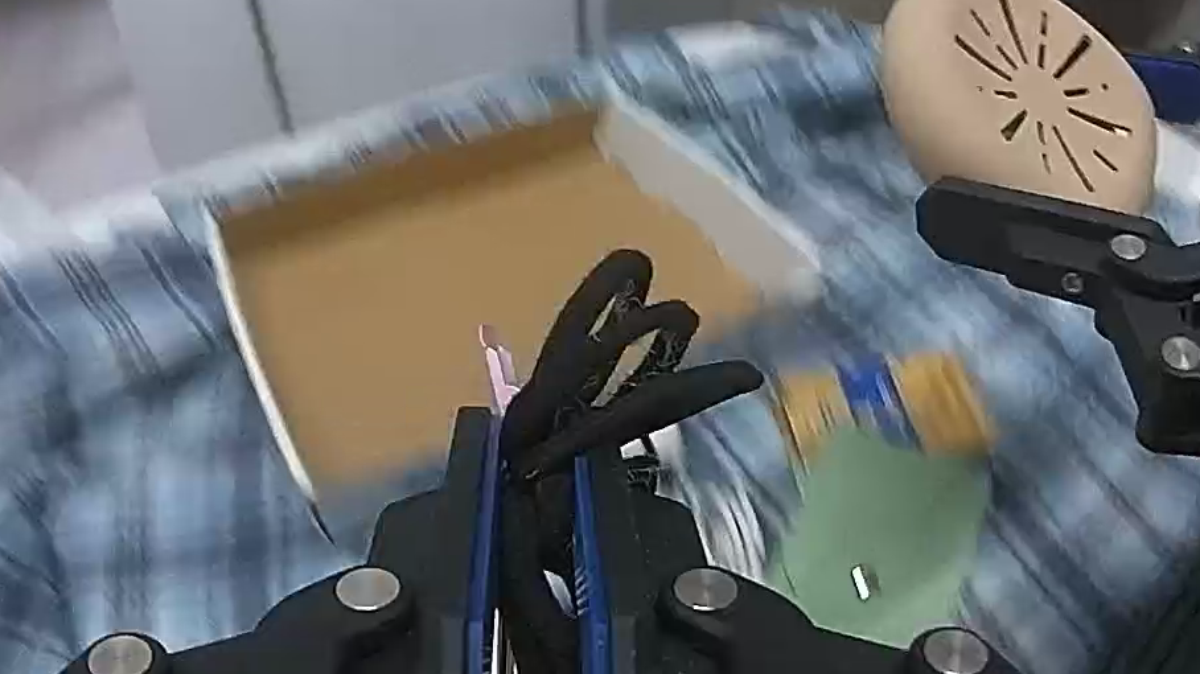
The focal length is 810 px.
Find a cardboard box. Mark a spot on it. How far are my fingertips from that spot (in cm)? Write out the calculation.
Where the fingertips would meet: pixel (530, 433), depth ≈ 13.1 cm
Cardboard box: pixel (360, 286), depth ≈ 40.1 cm
Forward = object depth - fingertip depth = 40.1 - 13.1 = 27.0 cm
Right of the fingertips ≈ -8.6 cm
Down from the fingertips ≈ -0.2 cm
Distance = √(forward² + right² + down²) = √(27.0² + (-8.6)² + (-0.2)²) = 28.3 cm
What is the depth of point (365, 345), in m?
0.370
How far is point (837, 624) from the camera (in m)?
0.245
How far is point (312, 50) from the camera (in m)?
1.468
